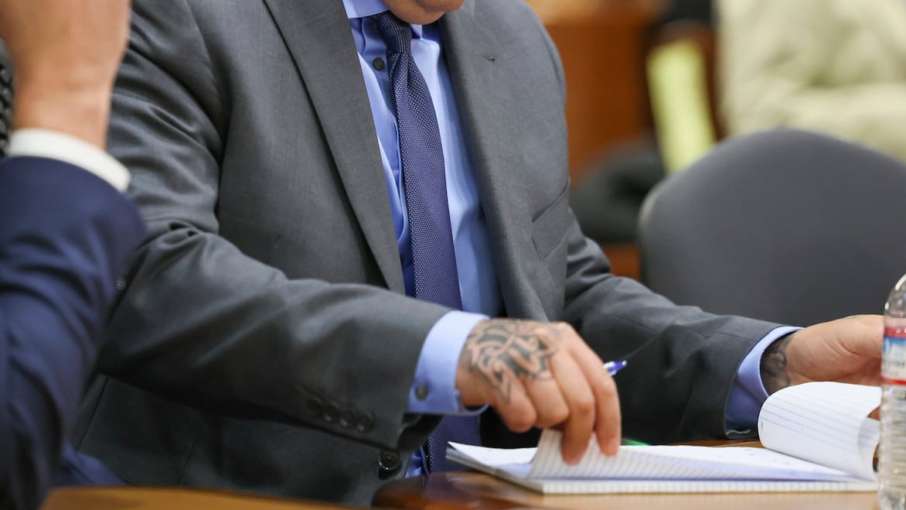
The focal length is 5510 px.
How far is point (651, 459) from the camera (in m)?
4.535
